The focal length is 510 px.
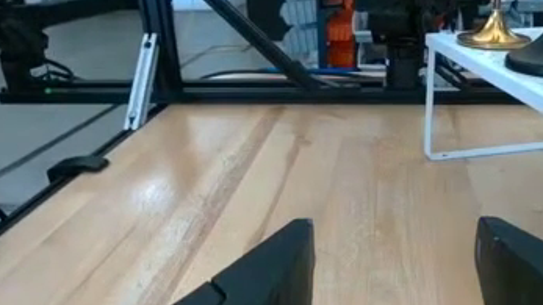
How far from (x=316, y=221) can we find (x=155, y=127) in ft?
1.153

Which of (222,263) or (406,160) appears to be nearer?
(222,263)

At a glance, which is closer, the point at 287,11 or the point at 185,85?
the point at 185,85

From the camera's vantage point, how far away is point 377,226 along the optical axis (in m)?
0.431

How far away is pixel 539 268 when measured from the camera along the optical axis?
7.4 centimetres

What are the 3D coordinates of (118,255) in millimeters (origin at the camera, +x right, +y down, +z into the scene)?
(-122, 84, 430)

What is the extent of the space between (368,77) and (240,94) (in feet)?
0.660

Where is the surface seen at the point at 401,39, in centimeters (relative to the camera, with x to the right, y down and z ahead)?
(18.4, -15.9, 69.4)

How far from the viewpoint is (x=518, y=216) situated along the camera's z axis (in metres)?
0.419

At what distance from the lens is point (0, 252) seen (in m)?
0.453

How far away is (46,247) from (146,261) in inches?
3.83

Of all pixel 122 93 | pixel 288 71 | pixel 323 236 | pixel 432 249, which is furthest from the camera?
pixel 122 93

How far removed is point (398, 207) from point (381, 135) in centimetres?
18.3

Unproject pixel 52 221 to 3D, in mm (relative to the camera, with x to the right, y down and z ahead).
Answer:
(-198, 63, 496)

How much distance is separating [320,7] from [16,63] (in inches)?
84.70

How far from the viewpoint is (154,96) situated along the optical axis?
80.6cm

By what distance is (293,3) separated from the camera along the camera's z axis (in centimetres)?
288.6

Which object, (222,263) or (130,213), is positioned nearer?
(222,263)

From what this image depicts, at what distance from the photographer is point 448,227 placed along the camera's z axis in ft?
1.365

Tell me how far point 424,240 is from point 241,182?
20.8 cm

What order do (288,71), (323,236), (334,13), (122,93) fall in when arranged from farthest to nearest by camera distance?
1. (334,13)
2. (122,93)
3. (288,71)
4. (323,236)

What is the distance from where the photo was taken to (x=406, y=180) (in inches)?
19.82

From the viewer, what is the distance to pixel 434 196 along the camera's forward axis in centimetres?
46.7
